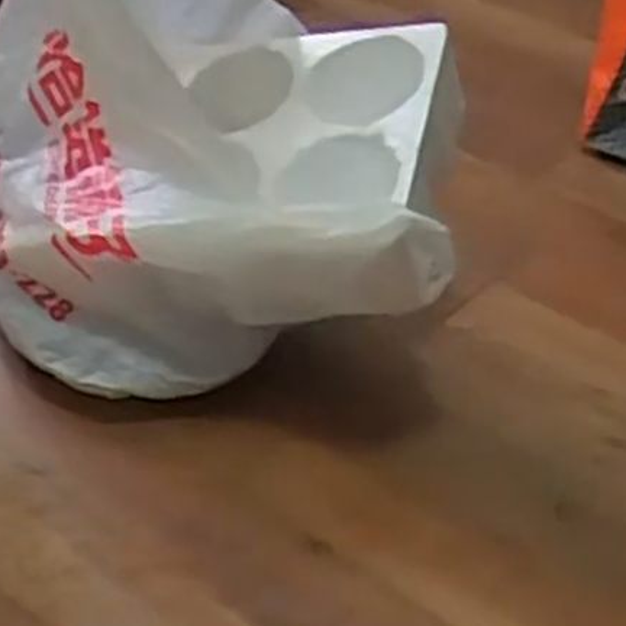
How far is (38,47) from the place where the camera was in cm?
105.6

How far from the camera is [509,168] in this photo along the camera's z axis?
1280mm

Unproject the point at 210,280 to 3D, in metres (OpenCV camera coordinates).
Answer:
(-0.084, -0.025, 0.907)

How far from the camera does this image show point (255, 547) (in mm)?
842

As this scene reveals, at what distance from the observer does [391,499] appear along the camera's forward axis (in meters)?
0.89

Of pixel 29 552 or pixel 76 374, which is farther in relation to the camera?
pixel 76 374

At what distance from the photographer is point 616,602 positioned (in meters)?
0.83

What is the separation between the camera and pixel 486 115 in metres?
1.36

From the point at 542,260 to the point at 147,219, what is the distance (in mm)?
452

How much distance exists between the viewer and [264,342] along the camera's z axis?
0.96 metres

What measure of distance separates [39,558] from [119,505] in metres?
0.07

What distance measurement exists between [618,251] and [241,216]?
51.1 centimetres

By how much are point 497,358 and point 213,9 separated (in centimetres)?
41.7

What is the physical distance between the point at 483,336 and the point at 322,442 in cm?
21.4

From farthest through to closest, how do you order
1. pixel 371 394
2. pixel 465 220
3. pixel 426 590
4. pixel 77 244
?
pixel 465 220 > pixel 371 394 > pixel 77 244 > pixel 426 590

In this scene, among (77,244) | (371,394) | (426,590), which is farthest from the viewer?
(371,394)

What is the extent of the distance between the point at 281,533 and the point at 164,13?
503mm

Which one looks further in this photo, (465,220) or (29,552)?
(465,220)

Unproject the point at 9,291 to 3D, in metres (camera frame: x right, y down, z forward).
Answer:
(-0.266, -0.016, 0.971)

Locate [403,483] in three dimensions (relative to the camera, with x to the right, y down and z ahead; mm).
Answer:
(76, 144, 908)

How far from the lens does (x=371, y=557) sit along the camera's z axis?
0.84 m

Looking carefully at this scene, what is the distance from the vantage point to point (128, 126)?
37.13 inches

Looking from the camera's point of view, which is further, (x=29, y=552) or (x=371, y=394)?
(x=371, y=394)
